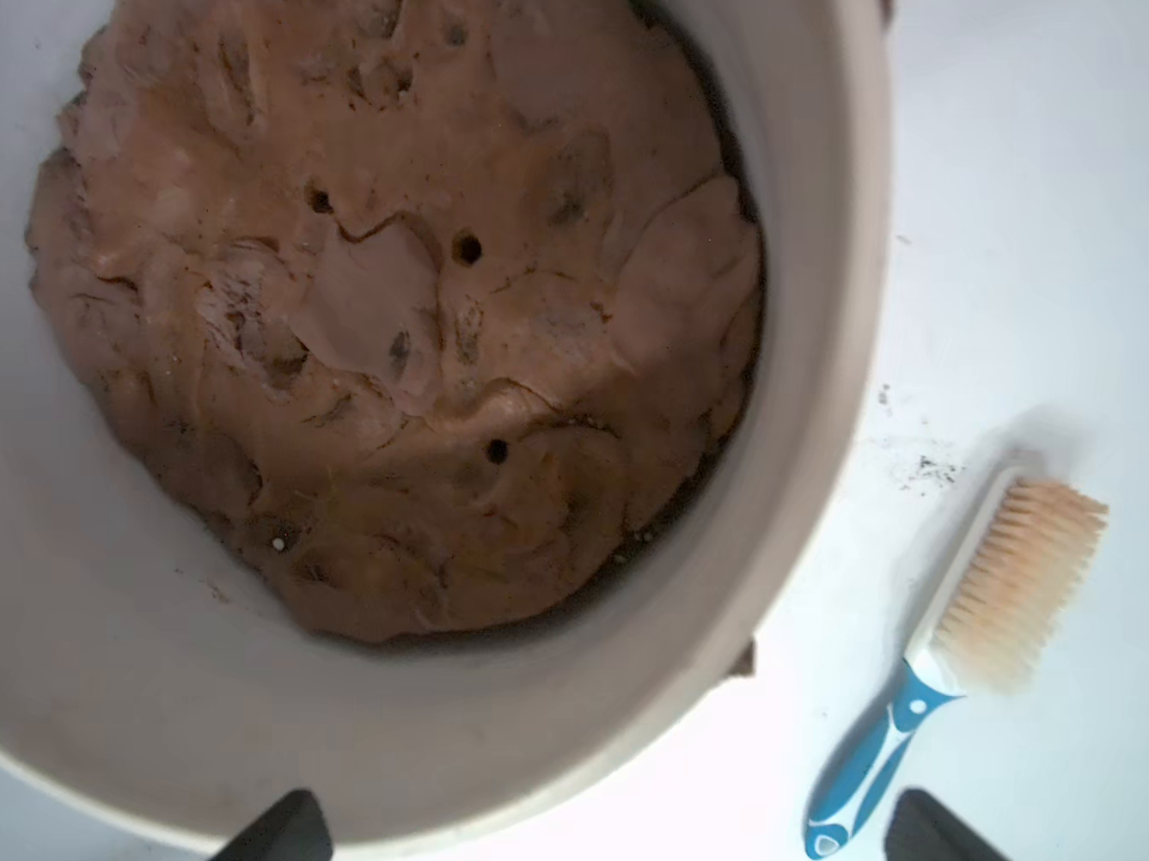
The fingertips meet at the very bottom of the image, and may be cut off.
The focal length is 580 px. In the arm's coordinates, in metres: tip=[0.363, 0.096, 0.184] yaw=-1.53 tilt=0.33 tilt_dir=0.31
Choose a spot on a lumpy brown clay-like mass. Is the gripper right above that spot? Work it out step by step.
Lumpy brown clay-like mass: pixel (392, 320)
Spot straight below the gripper: (643, 549)
Offset right in the picture ~ -0.063 m
Offset up in the picture ~ 0.083 m
Picture right, in the arm's axes = (cos(yaw), sin(yaw)) = (cos(-1.53), sin(-1.53)) = (0.041, -0.999)
Picture up, in the arm's axes = (-sin(yaw), cos(yaw)) = (0.999, 0.041)
Move = offset right * picture right + offset up * picture up = -0.063 * (0.041, -0.999) + 0.083 * (0.999, 0.041) = (0.080, 0.066) m
Goal = tip + move = (0.363, 0.096) + (0.080, 0.066) = (0.443, 0.162) m
Length of the move = sqrt(0.080**2 + 0.066**2) = 0.104 m
Lined up (within 0.02 m)? 0.104 >= 0.02, so no
